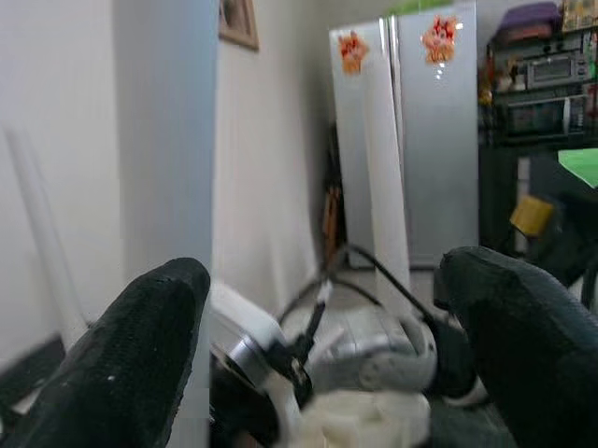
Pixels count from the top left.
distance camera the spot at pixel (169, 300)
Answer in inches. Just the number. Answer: 3.0
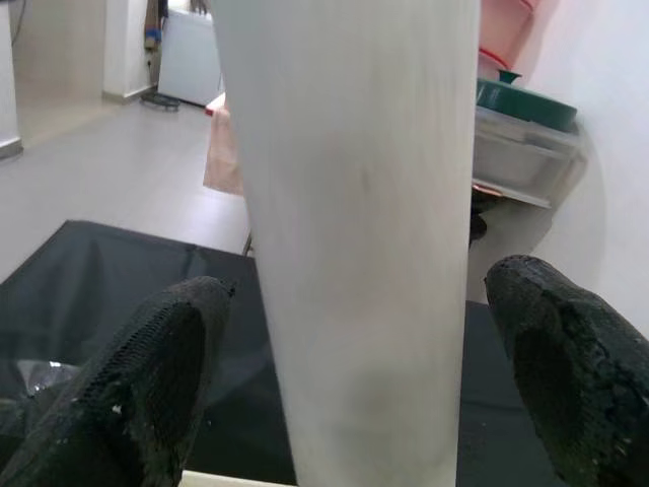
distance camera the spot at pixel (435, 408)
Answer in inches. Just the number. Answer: 3.3
